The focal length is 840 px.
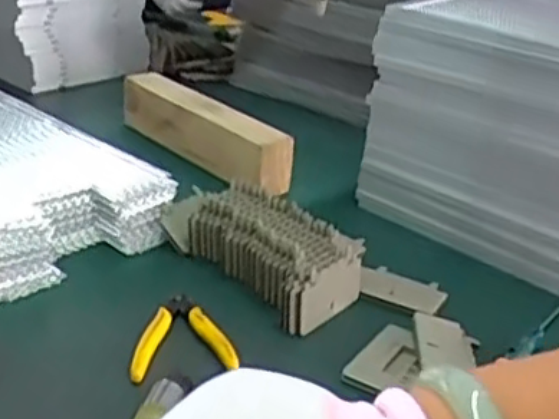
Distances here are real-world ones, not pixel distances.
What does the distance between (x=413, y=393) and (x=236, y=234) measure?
45.8 cm

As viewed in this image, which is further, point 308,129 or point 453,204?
point 308,129

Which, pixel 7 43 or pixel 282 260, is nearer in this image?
pixel 282 260

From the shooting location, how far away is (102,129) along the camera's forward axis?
119.7cm

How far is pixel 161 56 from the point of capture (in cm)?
123.8

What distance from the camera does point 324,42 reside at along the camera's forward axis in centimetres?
117.7

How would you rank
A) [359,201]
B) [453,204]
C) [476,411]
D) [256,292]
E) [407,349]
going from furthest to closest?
[359,201] → [453,204] → [256,292] → [407,349] → [476,411]

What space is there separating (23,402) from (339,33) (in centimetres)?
71.7

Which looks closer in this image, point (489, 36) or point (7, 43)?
point (489, 36)

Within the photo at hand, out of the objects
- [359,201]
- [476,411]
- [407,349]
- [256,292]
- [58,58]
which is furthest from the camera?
[58,58]

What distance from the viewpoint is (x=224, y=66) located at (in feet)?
4.175

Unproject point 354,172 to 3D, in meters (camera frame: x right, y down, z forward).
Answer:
(0.082, -0.040, 0.912)

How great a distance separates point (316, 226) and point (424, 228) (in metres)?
0.148

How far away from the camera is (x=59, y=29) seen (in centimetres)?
115.5

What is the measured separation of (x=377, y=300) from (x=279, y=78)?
62.1cm

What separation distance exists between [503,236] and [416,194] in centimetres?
10.7

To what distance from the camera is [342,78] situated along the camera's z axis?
115.9 cm

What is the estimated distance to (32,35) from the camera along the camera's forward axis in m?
1.137

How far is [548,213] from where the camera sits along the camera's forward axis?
28.96 inches

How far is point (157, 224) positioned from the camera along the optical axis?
0.792 metres

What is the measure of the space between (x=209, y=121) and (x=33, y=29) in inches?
13.39

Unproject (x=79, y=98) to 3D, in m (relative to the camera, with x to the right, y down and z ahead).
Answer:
(-0.280, -0.156, 1.189)

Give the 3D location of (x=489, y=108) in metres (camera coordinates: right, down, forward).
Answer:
(0.191, -0.092, 0.757)
